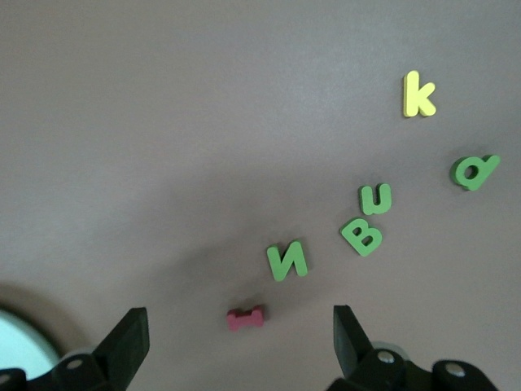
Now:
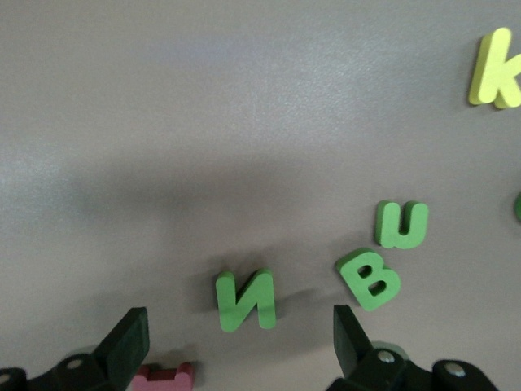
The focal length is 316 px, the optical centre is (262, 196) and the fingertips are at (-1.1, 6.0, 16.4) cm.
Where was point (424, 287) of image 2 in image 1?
[399, 236]
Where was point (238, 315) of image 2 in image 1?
[283, 270]
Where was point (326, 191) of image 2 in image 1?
[324, 185]
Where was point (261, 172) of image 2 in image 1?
[283, 177]
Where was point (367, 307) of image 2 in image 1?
[363, 254]
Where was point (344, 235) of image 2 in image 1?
[341, 211]
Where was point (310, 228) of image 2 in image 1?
[319, 209]
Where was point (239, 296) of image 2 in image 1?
[282, 258]
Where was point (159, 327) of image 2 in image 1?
[235, 285]
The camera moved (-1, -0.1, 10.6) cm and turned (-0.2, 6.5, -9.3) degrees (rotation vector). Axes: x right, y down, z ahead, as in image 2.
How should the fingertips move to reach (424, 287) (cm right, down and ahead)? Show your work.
Match in image 1: (399, 236)
Lens distortion: small
Without the rotation = (399, 236) rotated by (0.2, -6.5, 9.3) degrees = (351, 251)
Disparity in x = 351 - 424 = -73 px
Pixels from centre = 351 - 262 = 89 px
Depth = (focal length · move right - pixels from centre · move ahead) / disparity = (316 · (-1) - 89 · 10.6) / (-73) = (-316 - 943.4) / (-73) = -1259.4 / (-73) = 17.3 cm
Right of the camera = (x - centre x) · depth / focal length = (424 - 262) · 17.3 / 316 = 8.9 cm
Down from the camera = (y - centre y) · depth / focal length = (287 - 196) · 17.3 / 316 = 5.0 cm
From the fingertips = (right, down, depth) - fingertips = (8.9, 5.0, 17.3) - (-1.1, 6.0, 16.4) = (10.0, -1.0, 0.9) cm
Between the fingers? no
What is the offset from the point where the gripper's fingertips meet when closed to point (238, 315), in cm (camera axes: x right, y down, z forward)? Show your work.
Match in image 1: (283, 270)
Lens distortion: small
Without the rotation = (283, 270) rotated by (0.2, -6.5, 9.3) degrees = (235, 268)
Disparity in y = 268 - 315 = -47 px
Pixels from centre = 268 - 196 = 72 px
Depth = (focal length · move down - pixels from centre · move ahead) / disparity = (316 · (-0.1) - 72 · 10.6) / (-47) = (-31.6 - 763.2) / (-47) = -794.8 / (-47) = 16.9 cm
Right of the camera = (x - centre x) · depth / focal length = (238 - 262) · 16.9 / 316 = -1.3 cm
Down from the camera = (y - centre y) · depth / focal length = (315 - 196) · 16.9 / 316 = 6.4 cm
From the fingertips = (right, down, depth) - fingertips = (-1.3, 6.4, 16.9) - (-1.1, 6.0, 16.4) = (-0.2, 0.4, 0.5) cm
Between the fingers? yes
